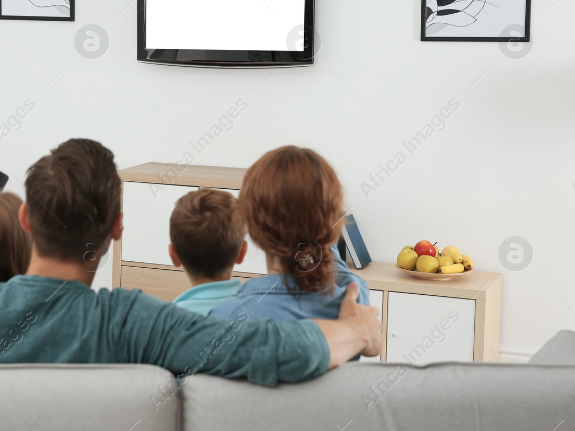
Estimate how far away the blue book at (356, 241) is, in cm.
319.5
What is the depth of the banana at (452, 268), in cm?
297.1
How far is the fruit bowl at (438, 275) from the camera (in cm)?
295.1
